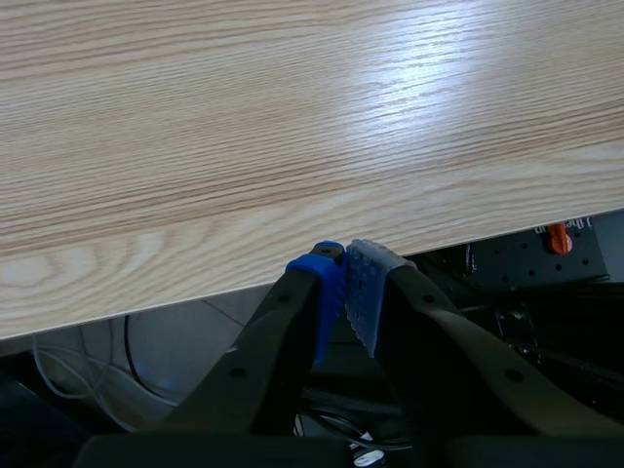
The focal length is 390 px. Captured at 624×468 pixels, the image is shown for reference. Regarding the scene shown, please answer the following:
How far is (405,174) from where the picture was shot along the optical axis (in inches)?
7.32

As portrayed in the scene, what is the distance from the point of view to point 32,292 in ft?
0.570

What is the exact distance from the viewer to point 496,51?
0.196 meters

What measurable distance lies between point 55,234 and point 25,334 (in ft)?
0.154

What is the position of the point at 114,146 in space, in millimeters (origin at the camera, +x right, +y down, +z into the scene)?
(-97, -46, 184)

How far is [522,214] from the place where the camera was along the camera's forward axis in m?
0.185

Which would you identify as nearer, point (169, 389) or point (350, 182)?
point (350, 182)

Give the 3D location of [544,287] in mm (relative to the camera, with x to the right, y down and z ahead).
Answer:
(236, 46, 392)

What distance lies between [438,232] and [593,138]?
9.4 cm

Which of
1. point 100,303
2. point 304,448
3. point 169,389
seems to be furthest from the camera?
point 169,389

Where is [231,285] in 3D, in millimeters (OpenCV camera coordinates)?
(-39, 20, 177)

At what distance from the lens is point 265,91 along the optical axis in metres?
0.190

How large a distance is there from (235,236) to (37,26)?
14.7 cm

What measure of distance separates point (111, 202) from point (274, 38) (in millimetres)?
114

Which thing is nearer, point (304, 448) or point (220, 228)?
point (304, 448)

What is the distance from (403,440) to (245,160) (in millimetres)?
308

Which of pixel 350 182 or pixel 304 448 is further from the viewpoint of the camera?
pixel 350 182

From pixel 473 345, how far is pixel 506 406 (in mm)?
15

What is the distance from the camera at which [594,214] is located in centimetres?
18.6

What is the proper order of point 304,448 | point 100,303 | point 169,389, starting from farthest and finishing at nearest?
point 169,389 > point 100,303 > point 304,448

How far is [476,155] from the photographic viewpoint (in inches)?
7.40

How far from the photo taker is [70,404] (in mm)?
824

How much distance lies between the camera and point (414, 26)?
196mm
